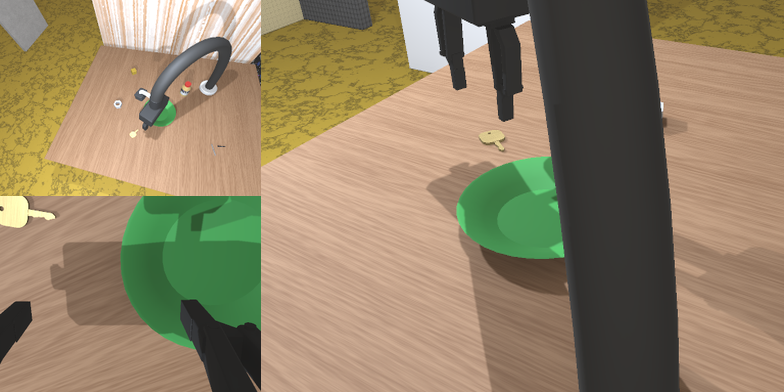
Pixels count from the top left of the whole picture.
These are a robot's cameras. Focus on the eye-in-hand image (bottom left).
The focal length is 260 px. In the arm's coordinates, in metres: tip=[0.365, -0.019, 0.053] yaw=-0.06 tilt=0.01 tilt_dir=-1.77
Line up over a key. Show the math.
Key: pixel (16, 210)
Spot straight below the gripper: (112, 264)
Gap right in the image ≈ -0.079 m
Gap up in the image ≈ 0.048 m
Image right, in the arm's axes = (cos(yaw), sin(yaw)) = (cos(-0.06), sin(-0.06)) = (0.998, -0.060)
Image up, in the arm's axes = (-sin(yaw), cos(yaw)) = (0.060, 0.998)
Move = gap right × image right + gap up × image up = -0.079 × (0.998, -0.060) + 0.048 × (0.060, 0.998) = (-0.076, 0.053) m
New position = tip + move = (0.365, -0.019) + (-0.076, 0.053) = (0.289, 0.034) m
Length of the move = √((-0.076)² + 0.053²) = 0.093 m
Lined up already (within 0.02 m)? 0.093 ≥ 0.02, so no
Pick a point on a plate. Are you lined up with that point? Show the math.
Plate: pixel (227, 243)
Spot straight below the gripper: (112, 264)
Gap right in the image ≈ 0.099 m
Gap up in the image ≈ 0.019 m
Image right, in the arm's axes = (cos(yaw), sin(yaw)) = (cos(-0.06), sin(-0.06)) = (0.998, -0.060)
Image up, in the arm's axes = (-sin(yaw), cos(yaw)) = (0.060, 0.998)
Move = gap right × image right + gap up × image up = 0.099 × (0.998, -0.060) + 0.019 × (0.060, 0.998) = (0.100, 0.013) m
New position = tip + move = (0.365, -0.019) + (0.100, 0.013) = (0.465, -0.006) m
Length of the move = √(0.100² + 0.013²) = 0.101 m
Lined up (within 0.02 m)? 0.101 ≥ 0.02, so no
